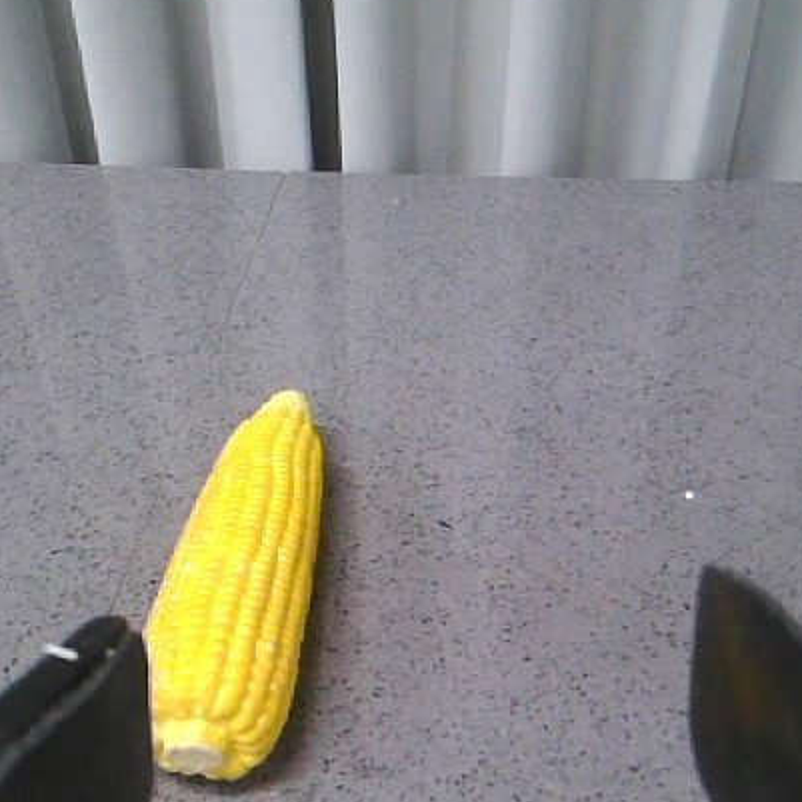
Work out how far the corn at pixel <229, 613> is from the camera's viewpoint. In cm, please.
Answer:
Looks like 30.7 centimetres.
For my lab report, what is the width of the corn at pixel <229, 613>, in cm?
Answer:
About 4.8 centimetres across.
